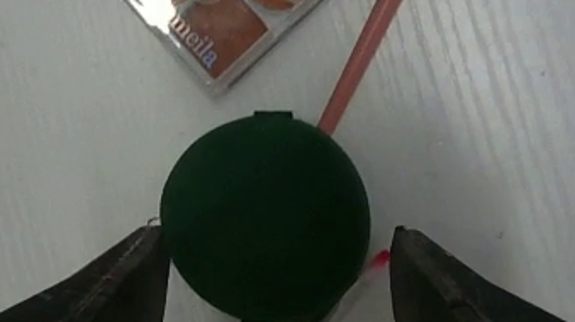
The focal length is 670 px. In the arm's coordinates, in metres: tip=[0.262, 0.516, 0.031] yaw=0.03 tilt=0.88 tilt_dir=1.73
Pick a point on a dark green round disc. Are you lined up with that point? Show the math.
Dark green round disc: pixel (265, 200)
Spot straight below the gripper: (281, 237)
Offset right in the picture ≈ -0.004 m
Offset up in the picture ≈ 0.008 m
Picture right, in the arm's axes = (cos(yaw), sin(yaw)) = (cos(0.03), sin(0.03)) = (1.000, 0.030)
Picture up, in the arm's axes = (-sin(yaw), cos(yaw)) = (-0.030, 1.000)
Move = offset right · picture right + offset up · picture up = -0.004 · (1.000, 0.030) + 0.008 · (-0.030, 1.000) = (-0.004, 0.008) m
Target = tip + move = (0.262, 0.516) + (-0.004, 0.008) = (0.258, 0.524) m
Length of the move = √((-0.004)² + 0.008²) = 0.009 m
Lined up (within 0.02 m)? 0.009 < 0.02, so yes
